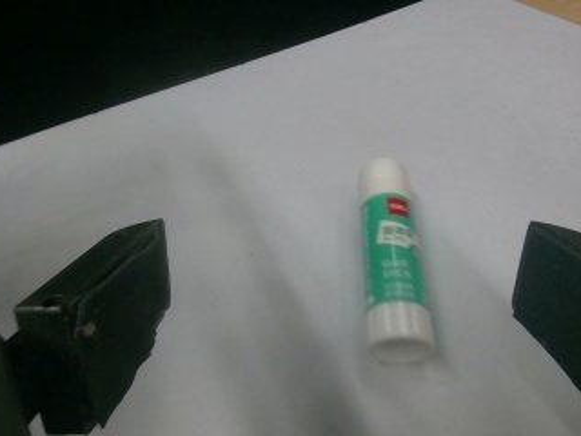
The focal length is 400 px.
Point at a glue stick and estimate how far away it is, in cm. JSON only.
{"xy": [402, 342], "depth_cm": 14.5}
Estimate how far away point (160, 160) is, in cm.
26.1
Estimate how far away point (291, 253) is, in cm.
20.0
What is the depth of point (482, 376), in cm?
15.0
